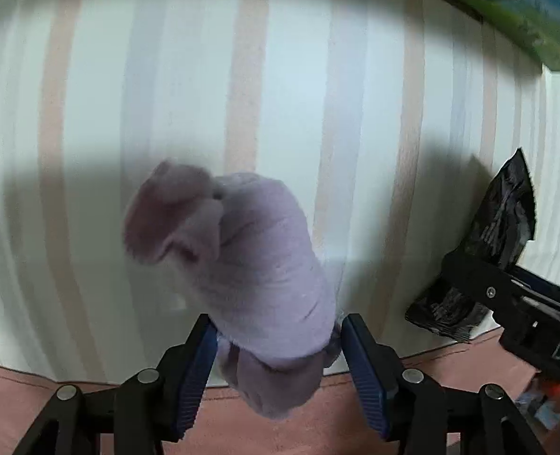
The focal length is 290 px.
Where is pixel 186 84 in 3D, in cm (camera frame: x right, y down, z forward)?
(-2.6, -4.1, 7.2)

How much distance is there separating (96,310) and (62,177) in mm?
47

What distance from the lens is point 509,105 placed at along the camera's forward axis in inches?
4.13

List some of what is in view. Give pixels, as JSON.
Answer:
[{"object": "rolled lilac cloth", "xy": [247, 272]}]

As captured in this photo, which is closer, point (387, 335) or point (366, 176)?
point (366, 176)

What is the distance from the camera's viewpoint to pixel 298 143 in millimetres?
85

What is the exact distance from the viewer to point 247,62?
0.07 m

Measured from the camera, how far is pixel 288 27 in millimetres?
74

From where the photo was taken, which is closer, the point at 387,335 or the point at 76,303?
the point at 76,303

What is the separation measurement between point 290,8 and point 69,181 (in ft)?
0.28

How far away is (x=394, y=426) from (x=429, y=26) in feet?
0.46

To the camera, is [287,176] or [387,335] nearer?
[287,176]

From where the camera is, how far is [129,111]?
7.0cm

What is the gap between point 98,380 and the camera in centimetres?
9.1

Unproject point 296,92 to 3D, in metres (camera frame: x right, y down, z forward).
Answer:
(0.005, -0.040, 0.081)

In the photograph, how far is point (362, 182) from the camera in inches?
3.73

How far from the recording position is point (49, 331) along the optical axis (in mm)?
80
